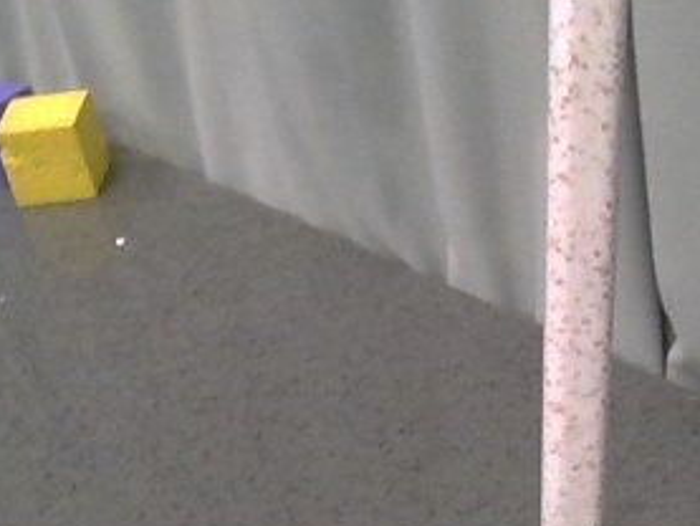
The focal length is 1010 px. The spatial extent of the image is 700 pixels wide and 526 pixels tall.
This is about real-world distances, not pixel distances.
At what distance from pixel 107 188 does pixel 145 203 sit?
1.91 inches

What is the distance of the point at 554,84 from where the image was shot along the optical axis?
0.262ft

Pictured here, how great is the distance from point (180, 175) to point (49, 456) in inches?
13.11

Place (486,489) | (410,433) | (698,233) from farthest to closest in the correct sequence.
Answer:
(410,433), (486,489), (698,233)

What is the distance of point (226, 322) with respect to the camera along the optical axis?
634 mm

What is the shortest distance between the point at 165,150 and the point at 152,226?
0.346 ft

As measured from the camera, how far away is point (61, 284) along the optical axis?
0.706 meters

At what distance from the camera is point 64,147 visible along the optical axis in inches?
31.10

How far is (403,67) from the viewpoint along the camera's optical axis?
0.594 metres

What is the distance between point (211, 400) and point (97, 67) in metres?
0.398

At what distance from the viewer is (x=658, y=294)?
0.500 metres

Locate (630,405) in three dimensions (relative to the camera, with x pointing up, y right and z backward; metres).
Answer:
(-0.075, 0.148, -0.514)

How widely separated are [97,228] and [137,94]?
127 mm

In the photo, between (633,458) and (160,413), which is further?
(160,413)

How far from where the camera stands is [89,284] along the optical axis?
2.298 ft

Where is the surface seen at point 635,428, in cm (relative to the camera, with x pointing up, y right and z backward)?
(-8.4, 14.6, -49.8)

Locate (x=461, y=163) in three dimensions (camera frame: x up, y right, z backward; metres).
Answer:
(0.056, 0.064, -0.576)

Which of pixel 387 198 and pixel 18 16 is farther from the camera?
pixel 18 16

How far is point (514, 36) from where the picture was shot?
1.676 feet

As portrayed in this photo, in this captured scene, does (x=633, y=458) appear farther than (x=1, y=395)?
No

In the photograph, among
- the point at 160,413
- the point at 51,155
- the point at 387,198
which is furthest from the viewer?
the point at 51,155

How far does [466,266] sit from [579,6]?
54.0 centimetres

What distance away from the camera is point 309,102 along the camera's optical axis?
66.6 cm
